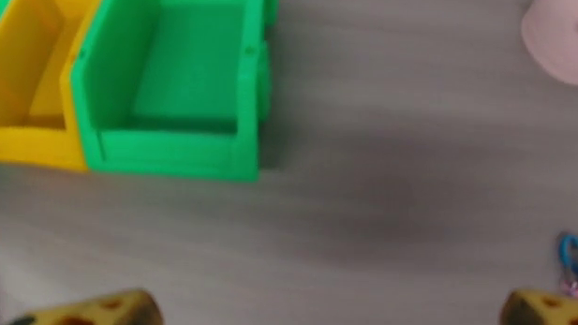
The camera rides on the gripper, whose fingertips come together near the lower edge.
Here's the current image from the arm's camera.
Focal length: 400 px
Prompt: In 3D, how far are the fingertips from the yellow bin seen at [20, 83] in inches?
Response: About 13.3 inches.

